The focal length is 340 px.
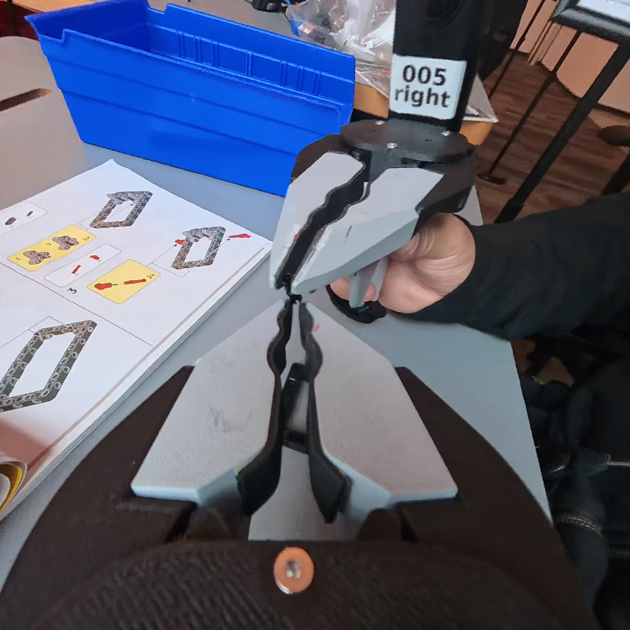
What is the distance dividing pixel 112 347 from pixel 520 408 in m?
0.293

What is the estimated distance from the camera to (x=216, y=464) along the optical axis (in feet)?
0.217

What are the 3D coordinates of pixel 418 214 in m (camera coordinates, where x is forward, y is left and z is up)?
(0.147, -0.043, 0.041)

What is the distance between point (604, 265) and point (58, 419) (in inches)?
15.67

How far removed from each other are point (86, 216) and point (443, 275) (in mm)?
292

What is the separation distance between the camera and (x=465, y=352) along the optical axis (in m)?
0.286

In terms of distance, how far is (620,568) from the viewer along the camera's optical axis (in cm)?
19.4

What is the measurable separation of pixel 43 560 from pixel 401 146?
8.15 inches

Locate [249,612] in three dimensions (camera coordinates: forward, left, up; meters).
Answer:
(0.043, 0.009, -0.040)

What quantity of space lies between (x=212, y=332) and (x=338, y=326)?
15.2 centimetres

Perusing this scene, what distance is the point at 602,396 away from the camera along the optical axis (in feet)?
0.884

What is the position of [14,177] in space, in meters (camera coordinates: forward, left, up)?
(0.305, 0.277, 0.125)

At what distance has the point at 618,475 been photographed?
221mm

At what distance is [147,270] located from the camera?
25.9cm

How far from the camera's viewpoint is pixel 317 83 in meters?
0.469

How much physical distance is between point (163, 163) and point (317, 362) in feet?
1.216

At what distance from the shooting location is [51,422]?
169 millimetres

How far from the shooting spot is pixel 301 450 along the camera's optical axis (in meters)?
0.195
